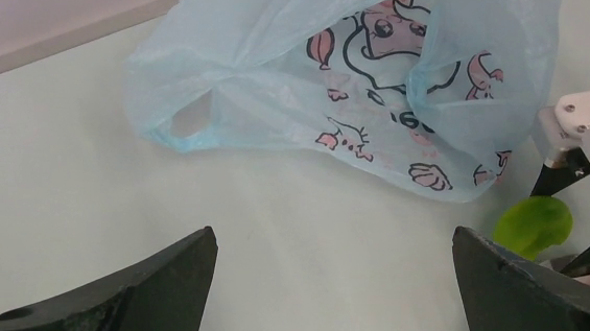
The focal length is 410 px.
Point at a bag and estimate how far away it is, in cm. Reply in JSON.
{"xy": [395, 55], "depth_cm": 49.2}
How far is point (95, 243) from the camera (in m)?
0.41
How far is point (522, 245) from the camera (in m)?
0.41
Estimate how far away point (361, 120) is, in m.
0.44
